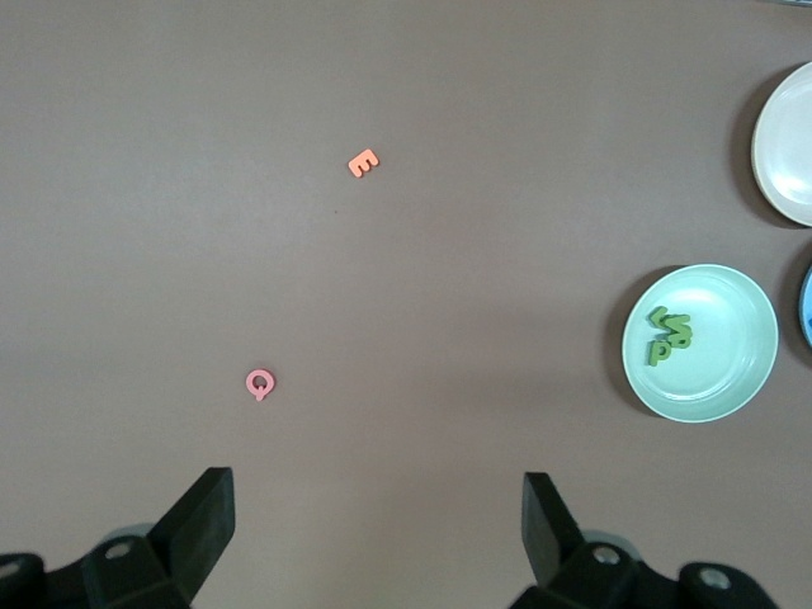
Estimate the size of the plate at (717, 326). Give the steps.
True span ≈ 20.0 cm
Edge pixels: (642, 401), (758, 285)
Span in the image = √((758 − 642)² + (401 − 285)²) = 164 px
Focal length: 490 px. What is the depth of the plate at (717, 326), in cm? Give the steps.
Depth = focal length × true span ÷ span in the image = 490 × 20.0 ÷ 164 = 59.8 cm
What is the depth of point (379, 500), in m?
0.633
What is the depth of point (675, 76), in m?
0.588
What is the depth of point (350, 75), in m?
0.569
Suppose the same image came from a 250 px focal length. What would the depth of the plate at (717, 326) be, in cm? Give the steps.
Depth = focal length × true span ÷ span in the image = 250 × 20.0 ÷ 164 = 30.5 cm
